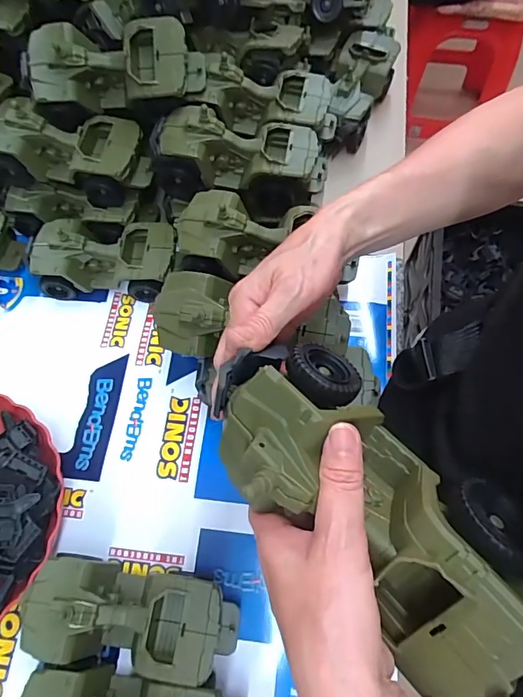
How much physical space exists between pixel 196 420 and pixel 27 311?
269mm

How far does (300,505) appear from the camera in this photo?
0.732 ft

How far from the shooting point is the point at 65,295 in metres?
0.569

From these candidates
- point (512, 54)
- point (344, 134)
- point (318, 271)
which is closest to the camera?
point (318, 271)

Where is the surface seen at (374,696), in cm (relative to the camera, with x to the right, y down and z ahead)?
(4.4, 13.7, 17.6)

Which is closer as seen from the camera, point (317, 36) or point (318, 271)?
point (318, 271)

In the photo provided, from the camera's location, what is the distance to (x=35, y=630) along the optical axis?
38.3cm

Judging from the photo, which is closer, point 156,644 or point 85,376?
point 156,644

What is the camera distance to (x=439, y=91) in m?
1.638

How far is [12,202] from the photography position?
1.854 feet

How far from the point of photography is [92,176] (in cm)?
50.4

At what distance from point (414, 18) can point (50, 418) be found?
126.4cm

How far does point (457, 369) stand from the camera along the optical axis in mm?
288

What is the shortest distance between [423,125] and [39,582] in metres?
1.537

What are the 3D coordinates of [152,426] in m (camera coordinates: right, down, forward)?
(-0.126, 0.090, 0.518)

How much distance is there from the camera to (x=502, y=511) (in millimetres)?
222

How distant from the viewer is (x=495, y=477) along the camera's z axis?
0.755 feet

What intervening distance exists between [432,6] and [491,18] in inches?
6.10

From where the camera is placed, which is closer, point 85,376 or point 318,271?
point 318,271

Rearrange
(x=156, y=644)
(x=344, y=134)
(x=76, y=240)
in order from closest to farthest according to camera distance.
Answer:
(x=156, y=644), (x=76, y=240), (x=344, y=134)

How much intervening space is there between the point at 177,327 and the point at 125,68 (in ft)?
0.952

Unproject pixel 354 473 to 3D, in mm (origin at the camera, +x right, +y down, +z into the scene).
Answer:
(45, 60, 216)

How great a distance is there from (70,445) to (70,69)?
0.405m
